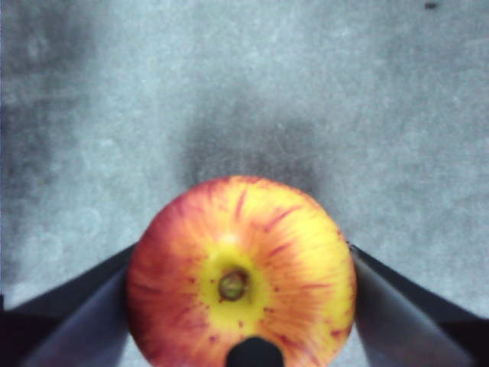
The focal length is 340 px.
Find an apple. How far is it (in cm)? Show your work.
Position in the image: (243, 259)
Edges: (127, 271), (354, 271)
Size in pixels = 354 − 127 = 227 px
True size ≈ 6.6 cm
Distance from the camera = focal length × true size ÷ size in pixels = 340 × 6.6 ÷ 227 = 9.9 cm
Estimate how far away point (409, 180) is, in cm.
15.1
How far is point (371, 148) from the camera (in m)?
0.153
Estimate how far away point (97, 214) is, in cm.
17.1
